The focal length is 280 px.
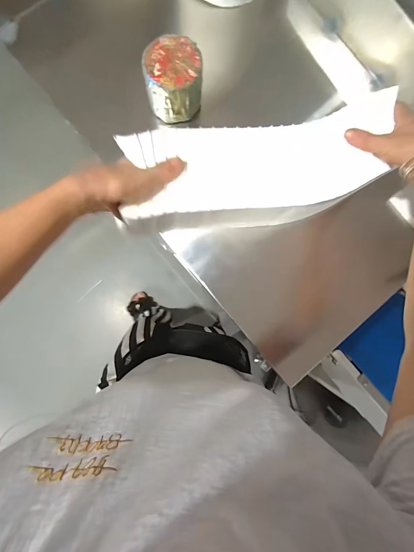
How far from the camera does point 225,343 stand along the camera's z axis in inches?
20.26

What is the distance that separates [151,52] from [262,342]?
1.875 ft

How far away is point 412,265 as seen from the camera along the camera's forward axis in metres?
0.339

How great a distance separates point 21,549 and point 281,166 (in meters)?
0.434

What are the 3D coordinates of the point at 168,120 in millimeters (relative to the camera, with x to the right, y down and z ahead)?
(-69, -277, 504)

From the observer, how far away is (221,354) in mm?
504

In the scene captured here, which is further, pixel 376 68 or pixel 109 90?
pixel 109 90

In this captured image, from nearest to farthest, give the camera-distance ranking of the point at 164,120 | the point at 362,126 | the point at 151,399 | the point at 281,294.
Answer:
the point at 151,399 → the point at 362,126 → the point at 164,120 → the point at 281,294

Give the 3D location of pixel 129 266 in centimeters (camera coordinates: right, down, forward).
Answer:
(-40.2, -5.0, 147.3)

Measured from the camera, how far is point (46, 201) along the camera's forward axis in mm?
287

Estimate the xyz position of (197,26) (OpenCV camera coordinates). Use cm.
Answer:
(-2.0, -51.4, 58.3)

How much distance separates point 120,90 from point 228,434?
875 mm

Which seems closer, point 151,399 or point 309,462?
point 309,462

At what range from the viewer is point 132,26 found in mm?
694

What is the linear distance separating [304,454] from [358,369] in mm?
343

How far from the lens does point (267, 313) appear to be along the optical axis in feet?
2.146

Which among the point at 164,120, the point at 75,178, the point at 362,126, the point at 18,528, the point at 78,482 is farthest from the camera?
the point at 164,120

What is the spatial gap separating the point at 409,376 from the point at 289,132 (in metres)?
0.336

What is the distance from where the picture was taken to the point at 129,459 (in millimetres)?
203

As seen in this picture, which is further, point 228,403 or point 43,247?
point 43,247

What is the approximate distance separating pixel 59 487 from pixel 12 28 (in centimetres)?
69.7

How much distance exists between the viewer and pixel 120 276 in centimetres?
147.8

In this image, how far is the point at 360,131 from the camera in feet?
1.241
